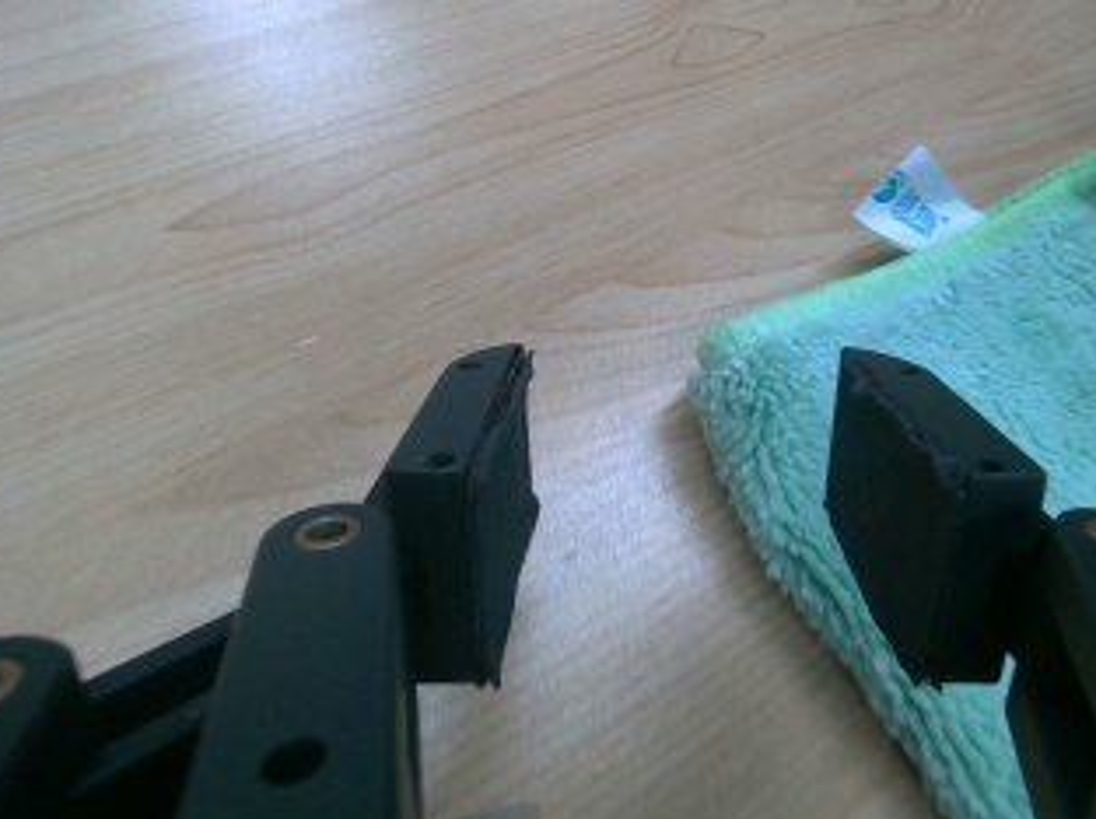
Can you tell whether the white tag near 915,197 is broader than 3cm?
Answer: No.
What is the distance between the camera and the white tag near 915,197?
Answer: The camera is 165mm from the white tag near 915,197.
